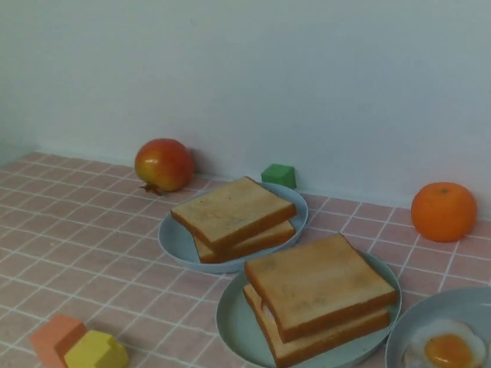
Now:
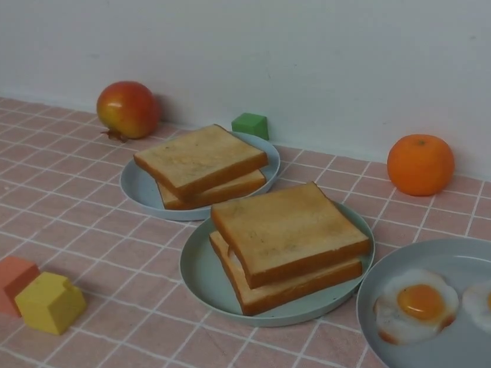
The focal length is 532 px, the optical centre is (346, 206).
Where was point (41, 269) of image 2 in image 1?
[87, 326]
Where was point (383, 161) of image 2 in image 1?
[407, 207]
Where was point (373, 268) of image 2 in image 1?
[400, 318]
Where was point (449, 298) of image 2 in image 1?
[476, 348]
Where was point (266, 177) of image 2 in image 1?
[295, 227]
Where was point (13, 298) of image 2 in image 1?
[62, 356]
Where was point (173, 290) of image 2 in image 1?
[210, 343]
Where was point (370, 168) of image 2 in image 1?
[394, 214]
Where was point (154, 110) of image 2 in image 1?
[188, 163]
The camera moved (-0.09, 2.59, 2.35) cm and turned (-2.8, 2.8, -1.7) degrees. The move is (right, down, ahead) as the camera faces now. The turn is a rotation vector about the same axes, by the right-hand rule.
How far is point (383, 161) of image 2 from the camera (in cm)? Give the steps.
Match in image 1: (407, 207)
Lens distortion: small
Corrected for the turn = (407, 207) rotated by (2.8, -2.8, 1.7) degrees = (381, 182)
Parallax in y = 182 - 161 = 21 px
Pixels from centre = 182 - 206 = -24 px
Depth = (focal length × move down - pixels from centre × move ahead) / parallax = (532 × 2.59 - (-24) × 2.35) / 21 = (1377.88 - (-56.4)) / 21 = 1434.28 / 21 = 68.3 cm
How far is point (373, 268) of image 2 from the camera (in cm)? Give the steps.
Match in image 1: (400, 318)
Lens distortion: small
Corrected for the turn = (400, 318) rotated by (2.8, -2.8, 1.7) degrees = (371, 292)
Parallax in y = 292 - 268 = 24 px
Pixels from centre = 292 - 206 = 86 px
Depth = (focal length × move down - pixels from centre × move ahead) / parallax = (532 × 2.59 - 86 × 2.35) / 24 = (1377.88 - 202.1) / 24 = 1175.78 / 24 = 49.0 cm
